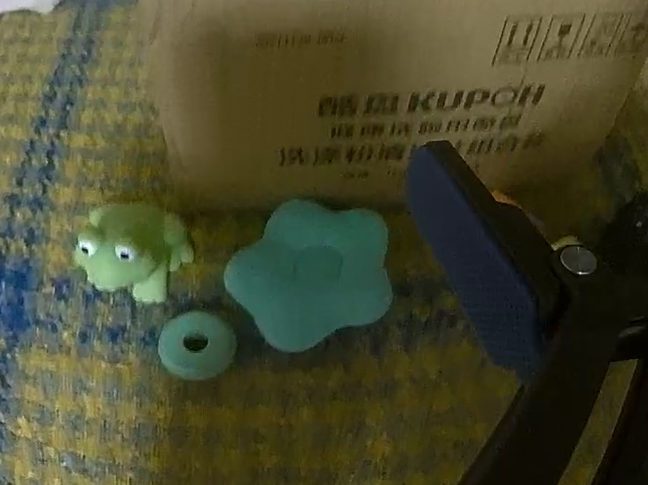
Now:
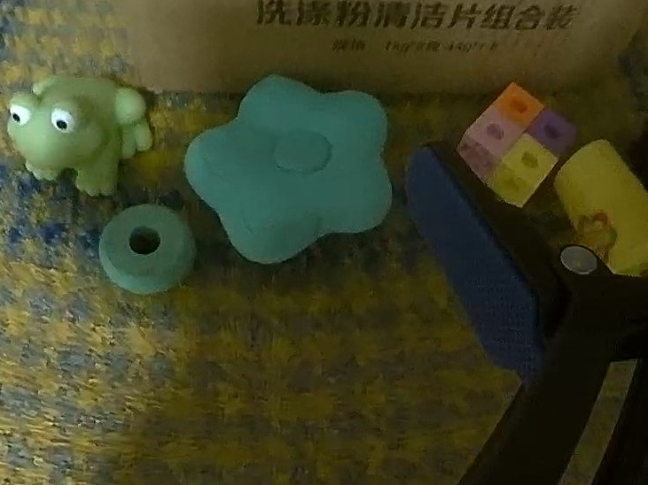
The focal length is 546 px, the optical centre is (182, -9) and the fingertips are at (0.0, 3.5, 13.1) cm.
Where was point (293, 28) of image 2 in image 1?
[310, 167]
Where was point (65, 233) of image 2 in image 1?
[127, 333]
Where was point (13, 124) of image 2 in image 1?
[82, 255]
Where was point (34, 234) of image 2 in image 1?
[100, 335]
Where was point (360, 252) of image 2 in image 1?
[368, 339]
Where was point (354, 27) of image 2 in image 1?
[360, 163]
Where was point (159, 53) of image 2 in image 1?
[196, 182]
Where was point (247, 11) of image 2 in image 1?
[272, 157]
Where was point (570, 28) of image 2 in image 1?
[543, 146]
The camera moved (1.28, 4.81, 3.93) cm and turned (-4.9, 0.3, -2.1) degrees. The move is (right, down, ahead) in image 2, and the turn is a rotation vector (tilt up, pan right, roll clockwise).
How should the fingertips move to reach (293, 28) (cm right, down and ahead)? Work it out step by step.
In image 1: (310, 167)
Lens distortion: too large to triangulate
Depth: about 20.4 cm
Right of the camera = (x - centre x) * depth / focal length = (293 - 182) * 20.4 / 546 = 4.1 cm
Down from the camera = (y - centre y) * depth / focal length = (28 - (-9)) * 20.4 / 546 = 1.4 cm
From the fingertips = (right, down, depth) - fingertips = (4.1, 1.4, 20.4) - (0.0, 3.5, 13.1) = (4.1, -2.1, 7.3) cm
Would the fingertips close on that exact spot? no
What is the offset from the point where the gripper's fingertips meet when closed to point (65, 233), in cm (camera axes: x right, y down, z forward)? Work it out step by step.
In image 1: (127, 333)
Lens distortion: noticeable, but triangulation still works here
Corrected for the turn = (127, 333) rotated by (4.9, -0.3, 2.1) degrees = (116, 269)
Shift in x = 116 - 65 = 51 px
Pixels from centre = 116 - 182 = -66 px
Depth = (focal length * move right - pixels from centre * move ahead) / shift = (546 * 1.28 - (-66) * 3.93) / 51 = (698.88 - (-259.38)) / 51 = 958.26 / 51 = 18.8 cm
Right of the camera: about -4.4 cm
Down from the camera: about 9.1 cm
From the fingertips = (right, down, depth) - fingertips = (-4.4, 9.1, 18.8) - (0.0, 3.5, 13.1) = (-4.4, 5.6, 5.7) cm
Would the fingertips close on that exact spot? no
